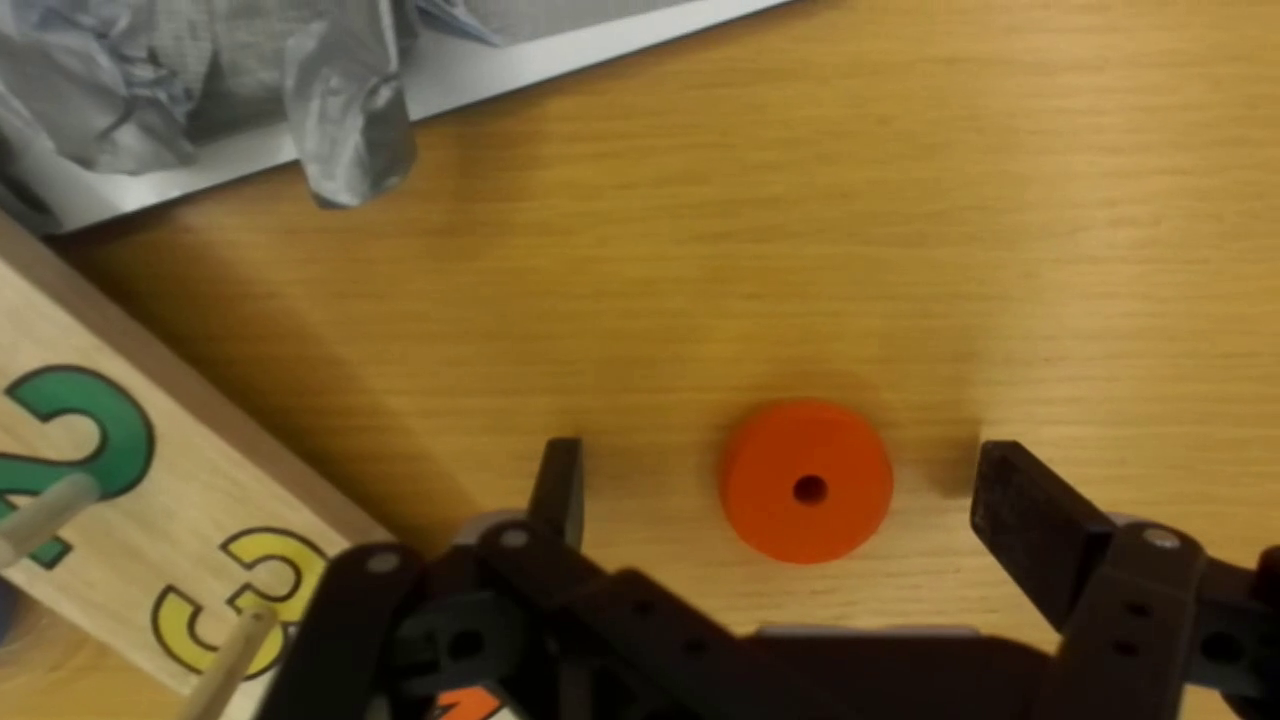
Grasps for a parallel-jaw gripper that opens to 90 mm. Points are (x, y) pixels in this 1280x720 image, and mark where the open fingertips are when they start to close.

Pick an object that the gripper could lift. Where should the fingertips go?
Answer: [[682, 530], [921, 415]]

